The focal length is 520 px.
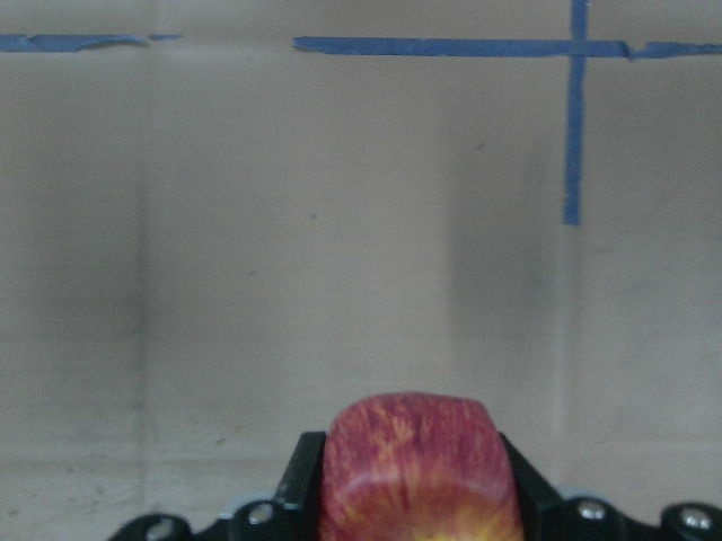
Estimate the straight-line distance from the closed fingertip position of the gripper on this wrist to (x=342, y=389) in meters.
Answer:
0.152

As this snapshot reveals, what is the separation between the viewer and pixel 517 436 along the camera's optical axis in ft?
1.033

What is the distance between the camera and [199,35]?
298 mm

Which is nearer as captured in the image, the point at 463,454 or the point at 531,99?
the point at 463,454

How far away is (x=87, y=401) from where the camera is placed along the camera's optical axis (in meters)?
0.304

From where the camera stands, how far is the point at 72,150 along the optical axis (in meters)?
0.298

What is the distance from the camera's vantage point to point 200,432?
0.307 meters

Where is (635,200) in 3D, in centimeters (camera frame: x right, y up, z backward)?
(16.3, 4.3, -31.1)

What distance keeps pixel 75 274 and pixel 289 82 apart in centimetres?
16.6

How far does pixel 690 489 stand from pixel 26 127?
1.475ft

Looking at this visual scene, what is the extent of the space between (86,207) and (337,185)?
14.5 cm

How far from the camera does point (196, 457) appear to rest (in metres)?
0.308

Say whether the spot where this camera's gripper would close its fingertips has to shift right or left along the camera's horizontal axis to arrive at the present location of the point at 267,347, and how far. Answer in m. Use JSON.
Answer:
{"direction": "left", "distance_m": 0.067}

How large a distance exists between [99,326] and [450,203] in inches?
8.50

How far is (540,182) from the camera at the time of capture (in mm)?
309

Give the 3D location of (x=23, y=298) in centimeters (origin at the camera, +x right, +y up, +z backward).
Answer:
(-19.5, -1.5, -30.1)

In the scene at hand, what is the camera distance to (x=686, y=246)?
1.029 ft

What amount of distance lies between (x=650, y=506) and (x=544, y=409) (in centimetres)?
9.1

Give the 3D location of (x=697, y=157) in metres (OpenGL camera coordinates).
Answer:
(0.200, 0.069, -0.311)

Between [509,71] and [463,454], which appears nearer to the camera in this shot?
[463,454]

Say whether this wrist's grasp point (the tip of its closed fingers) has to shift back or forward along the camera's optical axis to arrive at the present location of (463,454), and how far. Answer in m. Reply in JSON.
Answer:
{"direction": "back", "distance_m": 0.035}

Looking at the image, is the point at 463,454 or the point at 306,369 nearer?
the point at 463,454

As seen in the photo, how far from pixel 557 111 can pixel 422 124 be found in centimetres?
8.0

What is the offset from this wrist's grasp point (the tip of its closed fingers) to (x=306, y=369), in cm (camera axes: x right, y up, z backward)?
(-4.5, 0.1, -14.8)

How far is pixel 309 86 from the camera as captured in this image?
301 millimetres
